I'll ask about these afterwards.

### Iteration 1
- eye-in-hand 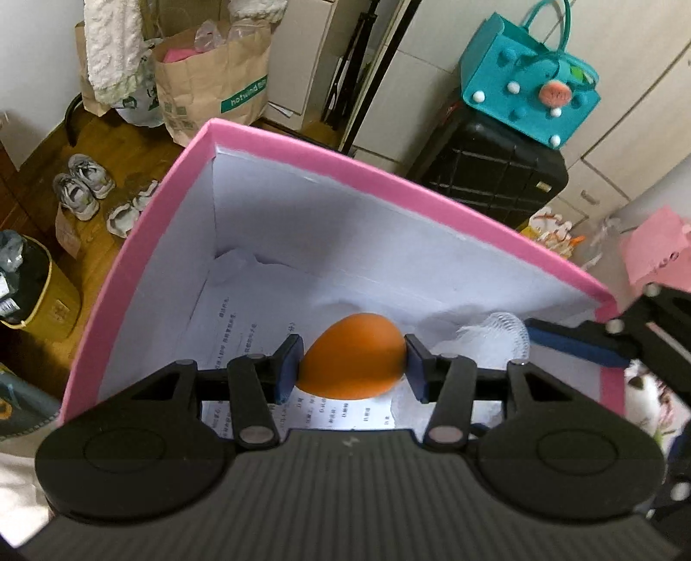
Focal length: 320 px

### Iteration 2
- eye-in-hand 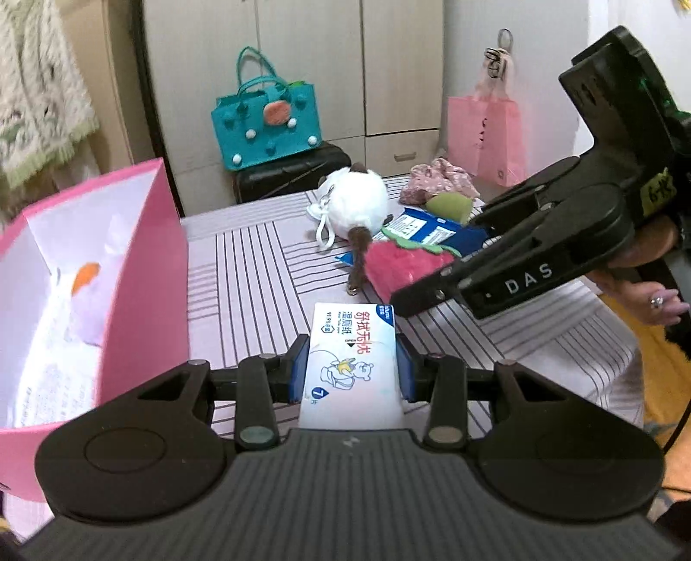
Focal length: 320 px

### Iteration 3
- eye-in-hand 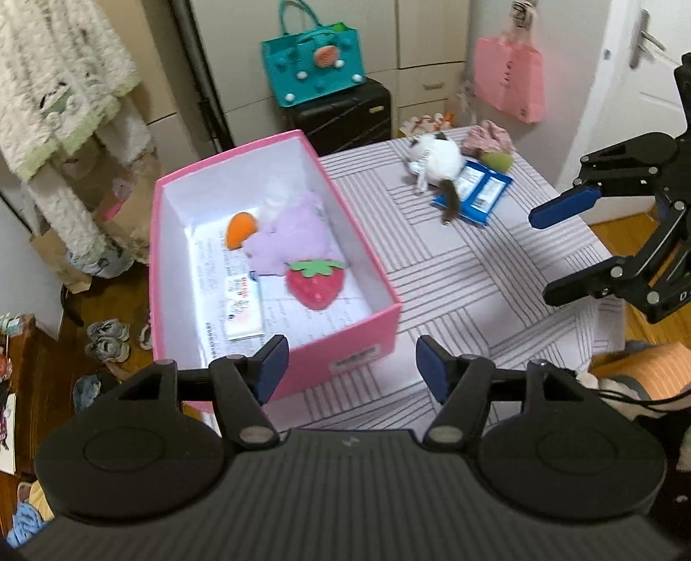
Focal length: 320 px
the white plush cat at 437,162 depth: 42.5 cm.
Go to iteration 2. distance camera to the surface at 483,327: 24.2 cm.
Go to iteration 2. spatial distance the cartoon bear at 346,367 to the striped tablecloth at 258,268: 20.1 cm.
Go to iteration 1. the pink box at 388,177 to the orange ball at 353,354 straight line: 6.9 cm.
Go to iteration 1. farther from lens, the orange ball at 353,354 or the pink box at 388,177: The orange ball.
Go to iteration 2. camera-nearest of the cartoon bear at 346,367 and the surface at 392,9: The cartoon bear at 346,367.
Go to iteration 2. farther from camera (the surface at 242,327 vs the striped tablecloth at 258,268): The striped tablecloth at 258,268.
